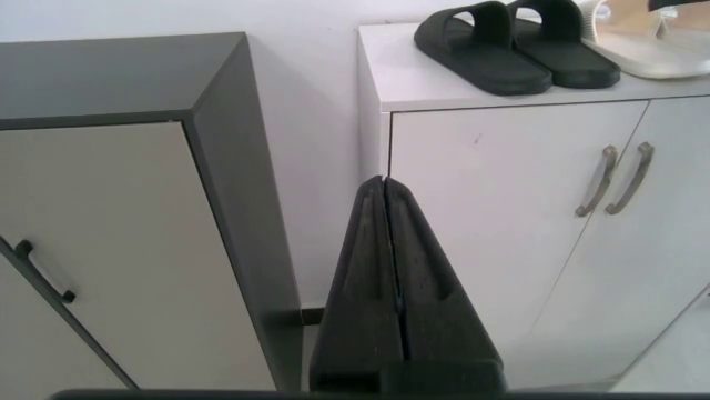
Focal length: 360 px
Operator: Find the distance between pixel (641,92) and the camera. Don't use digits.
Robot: Thirty-three centimetres
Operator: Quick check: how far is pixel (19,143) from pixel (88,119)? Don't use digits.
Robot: Seven centimetres
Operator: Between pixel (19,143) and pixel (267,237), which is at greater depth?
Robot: Pixel (267,237)
